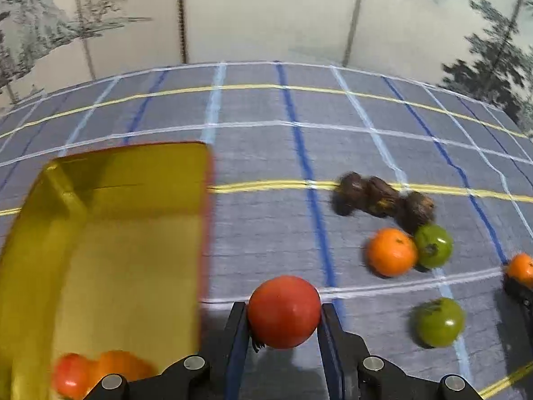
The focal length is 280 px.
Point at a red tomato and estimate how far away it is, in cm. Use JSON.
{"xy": [284, 306], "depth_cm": 10.6}
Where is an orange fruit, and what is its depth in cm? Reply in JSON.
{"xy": [392, 253], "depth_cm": 19.4}
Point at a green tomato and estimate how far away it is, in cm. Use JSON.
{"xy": [434, 243], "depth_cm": 19.6}
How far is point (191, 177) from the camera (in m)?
0.24
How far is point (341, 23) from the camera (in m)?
0.62
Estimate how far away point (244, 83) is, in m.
0.38
